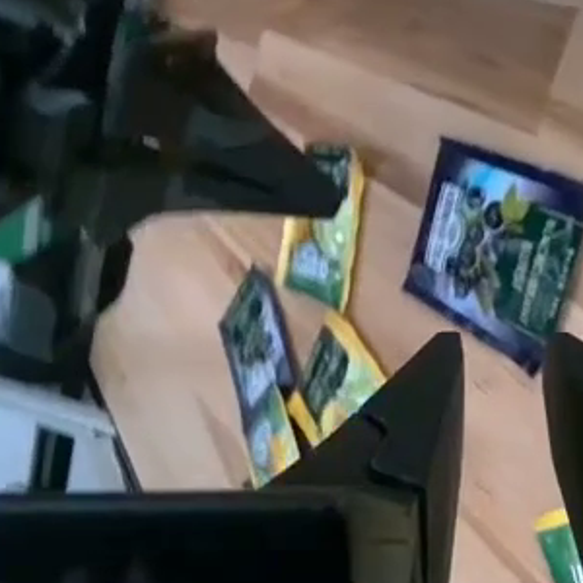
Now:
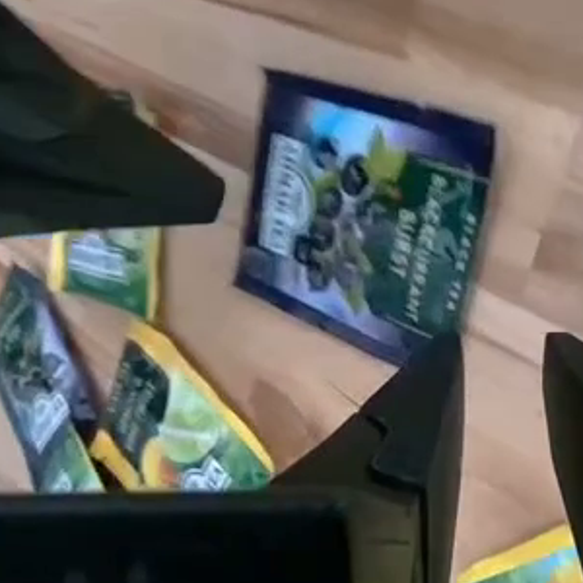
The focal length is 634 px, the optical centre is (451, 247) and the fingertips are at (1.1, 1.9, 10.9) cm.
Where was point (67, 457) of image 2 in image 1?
[270, 411]
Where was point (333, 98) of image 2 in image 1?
[485, 159]
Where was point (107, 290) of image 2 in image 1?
[314, 288]
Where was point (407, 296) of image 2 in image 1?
[521, 305]
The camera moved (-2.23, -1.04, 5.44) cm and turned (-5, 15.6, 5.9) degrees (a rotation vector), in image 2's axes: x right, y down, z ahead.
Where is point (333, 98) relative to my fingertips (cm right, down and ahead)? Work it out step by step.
Same point in image 1: (485, 159)
Lens distortion: small
Without the rotation = (485, 159) rotated by (5, -15.6, -5.9) degrees = (297, 105)
Disparity in x = 297 - 333 = -36 px
Pixels from centre = 297 - 451 = -154 px
Depth = (focal length × move right - pixels from centre × move ahead) / disparity = (634 × (-2.23) - (-154) × 5.44) / (-36) = (-1413.82 - (-837.76)) / (-36) = -576.06 / (-36) = 16.0 cm
Right of the camera = (x - centre x) × depth / focal length = (333 - 451) × 16.0 / 634 = -3.0 cm
Down from the camera = (y - centre y) × depth / focal length = (98 - 247) × 16.0 / 634 = -3.8 cm
From the fingertips = (right, down, depth) - fingertips = (-3.0, -3.8, 16.0) - (1.1, 1.9, 10.9) = (-4.1, -5.7, 5.1) cm
Would closing now pinch that exact spot? no
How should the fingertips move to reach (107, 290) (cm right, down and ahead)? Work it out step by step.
Same point in image 1: (314, 288)
Lens distortion: small
Without the rotation = (314, 288) rotated by (5, -15.6, -5.9) degrees = (121, 259)
Disparity in y = 259 - 290 = -31 px
Pixels from centre = 259 - 247 = 12 px
Depth = (focal length × move down - pixels from centre × move ahead) / disparity = (634 × (-1.04) - 12 × 5.44) / (-31) = (-659.36 - 65.28) / (-31) = -724.64 / (-31) = 23.4 cm
Right of the camera = (x - centre x) × depth / focal length = (107 - 451) × 23.4 / 634 = -12.7 cm
Down from the camera = (y - centre y) × depth / focal length = (290 - 247) × 23.4 / 634 = 1.6 cm
From the fingertips = (right, down, depth) - fingertips = (-12.7, 1.6, 23.4) - (1.1, 1.9, 10.9) = (-13.8, -0.3, 12.5) cm
Would closing now pinch that exact spot? no
